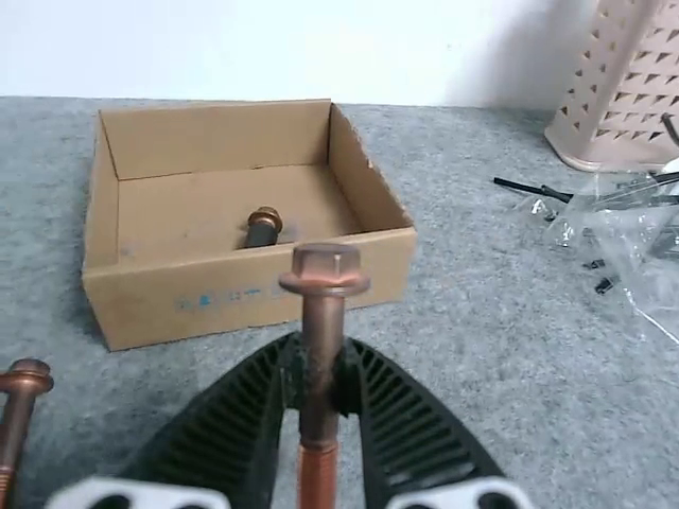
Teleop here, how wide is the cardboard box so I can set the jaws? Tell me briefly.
Around 15.3 cm across.

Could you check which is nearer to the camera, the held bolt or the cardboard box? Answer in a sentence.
The held bolt is closer to the camera.

